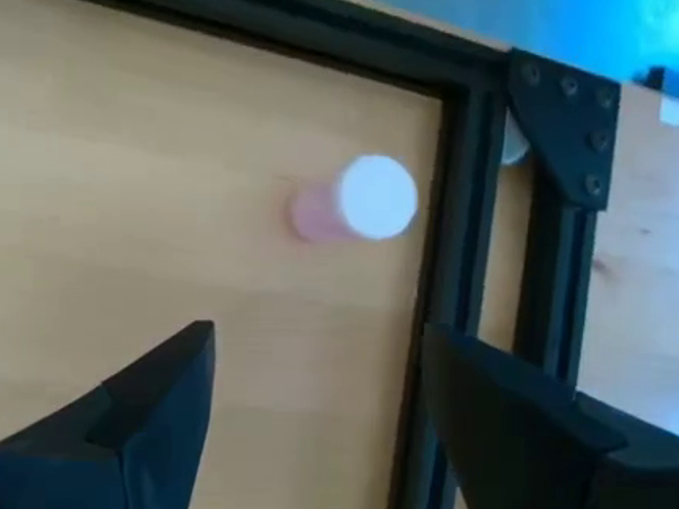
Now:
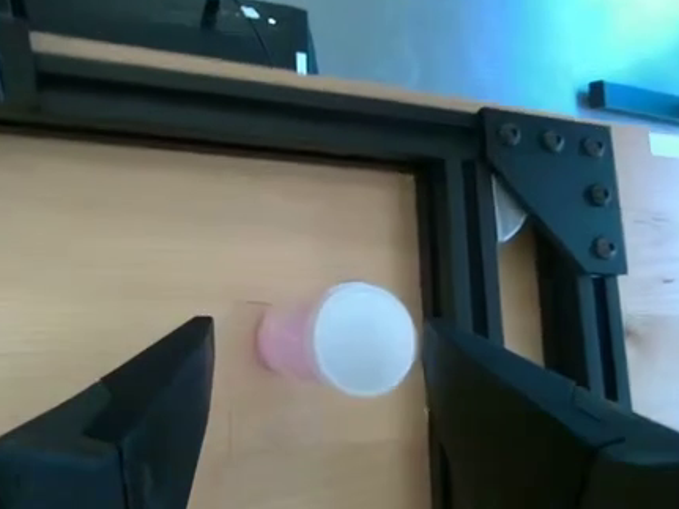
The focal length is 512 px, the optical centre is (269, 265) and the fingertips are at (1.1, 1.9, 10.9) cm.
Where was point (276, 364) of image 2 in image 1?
[303, 232]
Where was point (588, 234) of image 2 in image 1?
[580, 170]
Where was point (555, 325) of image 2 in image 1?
[536, 245]
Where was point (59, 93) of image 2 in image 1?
out of view
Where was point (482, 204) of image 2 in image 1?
[494, 130]
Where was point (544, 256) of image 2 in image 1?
[539, 184]
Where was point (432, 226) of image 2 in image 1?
[449, 143]
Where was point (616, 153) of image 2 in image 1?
[622, 107]
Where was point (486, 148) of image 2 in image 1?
[506, 83]
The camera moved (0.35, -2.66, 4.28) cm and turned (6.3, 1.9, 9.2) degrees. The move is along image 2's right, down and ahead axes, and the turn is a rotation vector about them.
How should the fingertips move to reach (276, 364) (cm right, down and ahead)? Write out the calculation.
Same point in image 1: (303, 232)
Lens distortion: small
Corrected for the turn = (303, 232) rotated by (-6.3, -1.9, -9.2) degrees = (285, 284)
Shift in y = 284 − 364 = -80 px
Pixels from centre = 284 − 265 = 19 px
Depth = (focal length × move down − pixels from centre × move ahead) ÷ shift = (512 × (-2.66) − 19 × 4.28) ÷ (-80) = (-1361.92 − 81.32) ÷ (-80) = -1443.24 ÷ (-80) = 18.0 cm
Right of the camera = (x − centre x) × depth ÷ focal length = (276 − 269) × 18.0 ÷ 512 = 0.2 cm
Down from the camera = (y − centre y) × depth ÷ focal length = (364 − 265) × 18.0 ÷ 512 = 3.5 cm
Offset = (right, down, depth) − fingertips = (0.2, 3.5, 18.0) − (1.1, 1.9, 10.9) = (-0.9, 1.6, 7.1) cm
Would closing now pinch that exact spot? no
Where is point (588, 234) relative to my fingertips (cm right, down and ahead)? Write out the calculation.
Same point in image 1: (580, 170)
Lens distortion: small
Corrected for the turn = (580, 170) rotated by (-6.3, -1.9, -9.2) degrees = (538, 183)
Shift in y = 183 − 234 = -51 px
Pixels from centre = 183 − 265 = -82 px
Depth = (focal length × move down − pixels from centre × move ahead) ÷ shift = (512 × (-2.66) − (-82) × 4.28) ÷ (-51) = (-1361.92 − (-350.96)) ÷ (-51) = -1010.96 ÷ (-51) = 19.8 cm
Right of the camera ≈ 12.5 cm
Down from the camera ≈ -1.2 cm
Offset = (right, down, depth) − fingertips = (12.5, -1.2, 19.8) − (1.1, 1.9, 10.9) = (11.4, -3.1, 8.9) cm
Would closing now pinch that exact spot? no
